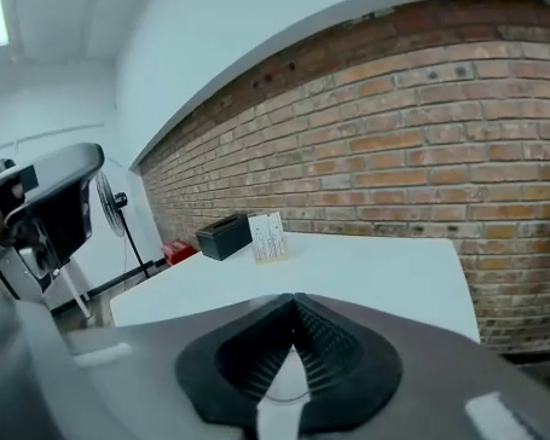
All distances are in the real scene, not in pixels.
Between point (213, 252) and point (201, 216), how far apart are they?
86.8cm

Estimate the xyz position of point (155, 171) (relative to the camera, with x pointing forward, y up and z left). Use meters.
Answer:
(1.807, 0.511, 1.332)

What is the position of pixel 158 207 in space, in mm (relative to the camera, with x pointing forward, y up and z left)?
(2088, 132, 1437)

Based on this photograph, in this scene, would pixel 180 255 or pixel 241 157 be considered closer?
pixel 241 157

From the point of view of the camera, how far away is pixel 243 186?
37.92 inches

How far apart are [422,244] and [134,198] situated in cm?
302.8

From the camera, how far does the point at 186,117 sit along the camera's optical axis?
1105mm

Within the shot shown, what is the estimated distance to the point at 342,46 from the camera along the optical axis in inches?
16.84

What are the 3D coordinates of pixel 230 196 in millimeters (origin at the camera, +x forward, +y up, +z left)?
(1070, 137, 267)

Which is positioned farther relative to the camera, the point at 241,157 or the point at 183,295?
the point at 241,157

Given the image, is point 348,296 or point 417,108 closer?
point 348,296

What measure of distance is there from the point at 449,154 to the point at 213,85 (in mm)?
975

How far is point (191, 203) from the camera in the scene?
56.44 inches

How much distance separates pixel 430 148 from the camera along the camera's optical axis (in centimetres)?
40.4

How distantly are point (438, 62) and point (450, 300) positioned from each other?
624mm

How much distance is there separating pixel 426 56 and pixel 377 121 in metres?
0.262

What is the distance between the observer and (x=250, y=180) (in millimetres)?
916

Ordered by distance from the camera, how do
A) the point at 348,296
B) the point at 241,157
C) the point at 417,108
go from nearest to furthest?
the point at 348,296 < the point at 417,108 < the point at 241,157

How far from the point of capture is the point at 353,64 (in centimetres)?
43.7

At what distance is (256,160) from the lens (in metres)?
0.841

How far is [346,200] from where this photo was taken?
63.8 cm

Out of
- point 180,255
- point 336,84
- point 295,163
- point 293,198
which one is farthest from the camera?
point 180,255

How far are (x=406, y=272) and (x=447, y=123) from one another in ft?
1.457
